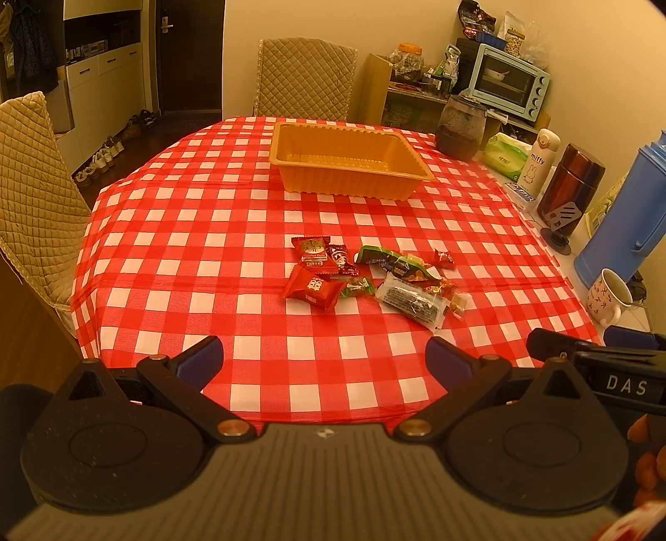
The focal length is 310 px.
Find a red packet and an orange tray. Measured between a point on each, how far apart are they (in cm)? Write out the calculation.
Red packet: pixel (306, 286), depth ≈ 34.4 cm
Orange tray: pixel (331, 155), depth ≈ 63.9 cm
Difference in the image plane ≈ 26.0 cm
Depth difference = 63.9 - 34.4 = 29.5 cm
Total distance = sqrt(difference in the image plane^2 + depth difference^2) = sqrt(26.0^2 + 29.5^2) = 39.3 cm
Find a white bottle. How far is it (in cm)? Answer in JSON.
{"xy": [542, 155], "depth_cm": 58.8}
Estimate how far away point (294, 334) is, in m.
0.33
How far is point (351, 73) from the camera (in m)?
1.21
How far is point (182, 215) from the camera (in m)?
0.45
